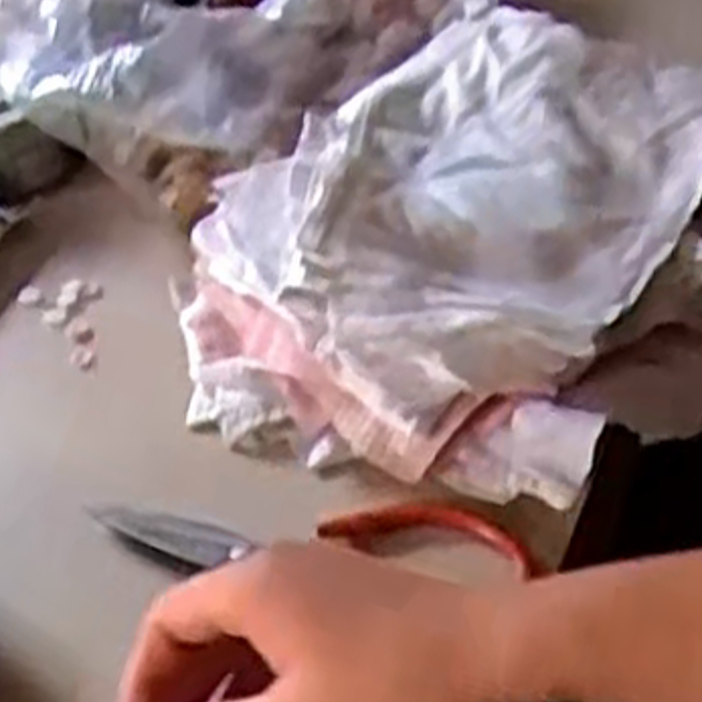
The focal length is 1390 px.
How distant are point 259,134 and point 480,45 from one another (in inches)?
5.10

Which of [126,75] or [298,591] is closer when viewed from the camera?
[298,591]

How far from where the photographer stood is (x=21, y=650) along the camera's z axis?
0.59m

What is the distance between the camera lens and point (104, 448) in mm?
662

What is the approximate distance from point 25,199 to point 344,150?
237 millimetres

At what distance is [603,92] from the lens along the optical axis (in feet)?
2.21

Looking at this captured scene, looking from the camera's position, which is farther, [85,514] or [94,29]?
[94,29]

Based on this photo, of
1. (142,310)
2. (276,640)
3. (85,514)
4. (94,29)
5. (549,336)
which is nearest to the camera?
(276,640)

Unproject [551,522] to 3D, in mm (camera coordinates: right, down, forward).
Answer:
(84, 72, 586)

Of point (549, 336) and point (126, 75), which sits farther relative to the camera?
point (126, 75)

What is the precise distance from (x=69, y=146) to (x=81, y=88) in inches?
1.76

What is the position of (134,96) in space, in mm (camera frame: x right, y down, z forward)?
(-112, -133, 729)

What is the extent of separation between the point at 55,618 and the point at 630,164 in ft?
1.05

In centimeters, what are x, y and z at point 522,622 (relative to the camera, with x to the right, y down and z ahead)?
(5.2, 8.2, 42.5)

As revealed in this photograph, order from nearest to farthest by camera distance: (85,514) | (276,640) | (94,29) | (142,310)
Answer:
(276,640)
(85,514)
(142,310)
(94,29)

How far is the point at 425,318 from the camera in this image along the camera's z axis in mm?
573

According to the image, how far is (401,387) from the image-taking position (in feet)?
1.90

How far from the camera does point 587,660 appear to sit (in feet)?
1.38

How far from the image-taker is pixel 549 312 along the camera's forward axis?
57.6cm

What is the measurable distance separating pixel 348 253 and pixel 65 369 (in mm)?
177

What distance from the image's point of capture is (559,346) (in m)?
0.57

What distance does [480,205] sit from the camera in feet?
2.06

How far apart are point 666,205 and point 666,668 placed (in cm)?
26.6
